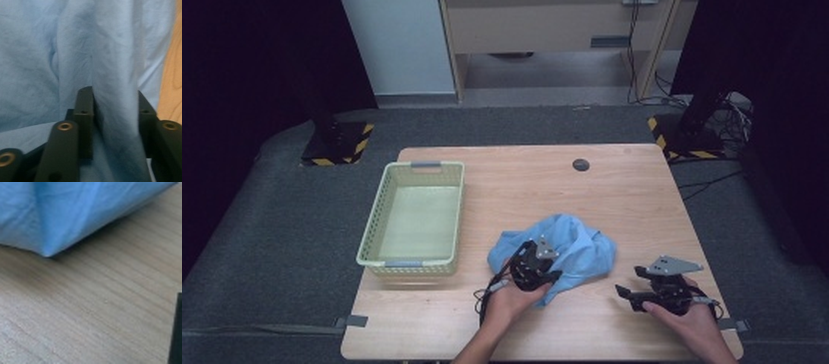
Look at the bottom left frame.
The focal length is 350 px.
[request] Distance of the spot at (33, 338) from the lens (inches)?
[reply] 5.1 in
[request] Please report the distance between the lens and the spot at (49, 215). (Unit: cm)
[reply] 13.8 cm
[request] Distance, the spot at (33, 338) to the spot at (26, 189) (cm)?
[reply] 5.5 cm
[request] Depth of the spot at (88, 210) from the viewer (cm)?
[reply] 13.6 cm
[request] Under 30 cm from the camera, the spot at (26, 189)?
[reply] yes
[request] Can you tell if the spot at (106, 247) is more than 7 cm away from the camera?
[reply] yes
